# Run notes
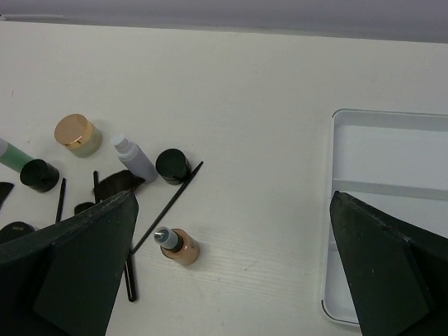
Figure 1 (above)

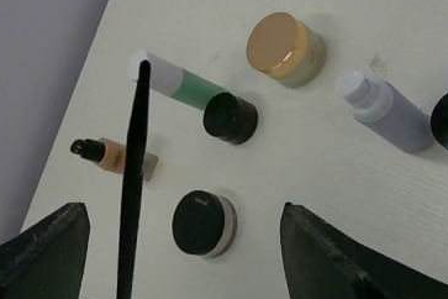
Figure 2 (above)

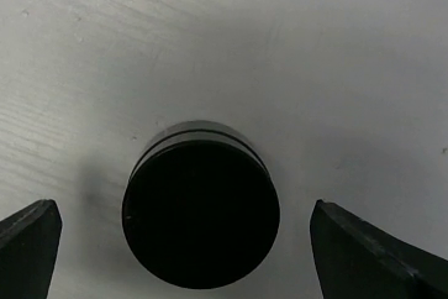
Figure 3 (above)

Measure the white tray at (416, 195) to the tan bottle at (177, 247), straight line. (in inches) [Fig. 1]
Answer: 12.0
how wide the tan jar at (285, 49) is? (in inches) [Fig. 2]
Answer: 2.8
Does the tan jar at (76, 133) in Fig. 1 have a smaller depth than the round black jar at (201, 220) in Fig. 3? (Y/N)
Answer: N
